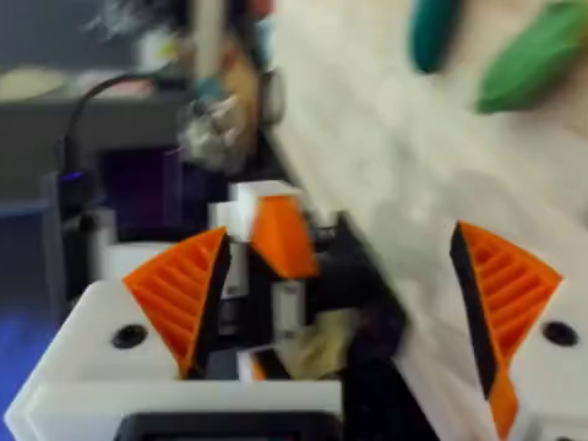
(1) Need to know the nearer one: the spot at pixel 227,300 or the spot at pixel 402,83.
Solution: The spot at pixel 227,300 is closer to the camera.
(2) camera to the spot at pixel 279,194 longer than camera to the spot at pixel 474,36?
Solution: No.
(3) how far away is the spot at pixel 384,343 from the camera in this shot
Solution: The spot at pixel 384,343 sits about 49.1 centimeters away.
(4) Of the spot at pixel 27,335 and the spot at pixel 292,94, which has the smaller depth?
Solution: The spot at pixel 292,94 is the nearer one.
